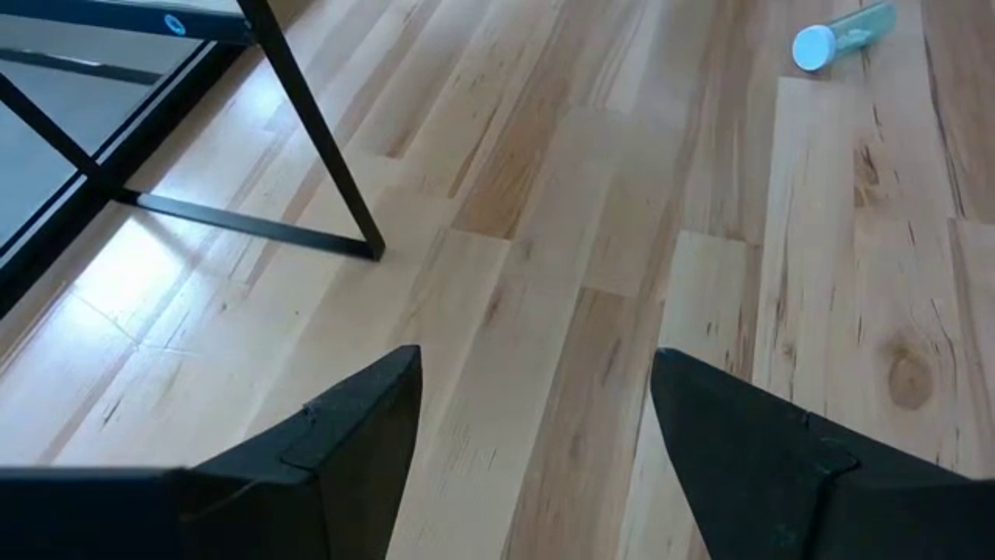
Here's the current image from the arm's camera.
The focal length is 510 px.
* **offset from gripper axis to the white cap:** right by 190 millimetres / up by 88 millimetres
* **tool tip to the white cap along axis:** 258 millimetres
